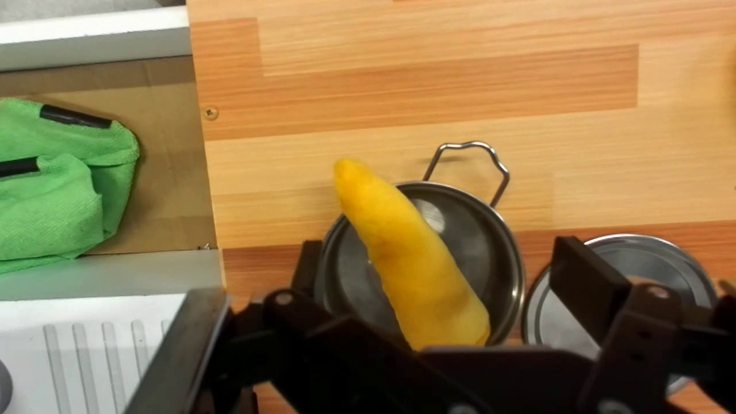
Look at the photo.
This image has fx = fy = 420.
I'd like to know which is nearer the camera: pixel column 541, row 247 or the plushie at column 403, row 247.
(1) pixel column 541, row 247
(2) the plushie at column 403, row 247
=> (2) the plushie at column 403, row 247
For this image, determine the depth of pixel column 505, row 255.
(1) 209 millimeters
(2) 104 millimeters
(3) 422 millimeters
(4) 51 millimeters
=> (1) 209 millimeters
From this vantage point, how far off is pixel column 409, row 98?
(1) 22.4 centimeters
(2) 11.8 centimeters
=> (1) 22.4 centimeters
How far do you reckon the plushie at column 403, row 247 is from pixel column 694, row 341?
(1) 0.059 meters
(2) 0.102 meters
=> (2) 0.102 meters
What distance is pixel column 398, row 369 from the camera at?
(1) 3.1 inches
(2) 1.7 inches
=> (1) 3.1 inches
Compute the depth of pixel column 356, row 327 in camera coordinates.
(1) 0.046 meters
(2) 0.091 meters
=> (2) 0.091 meters
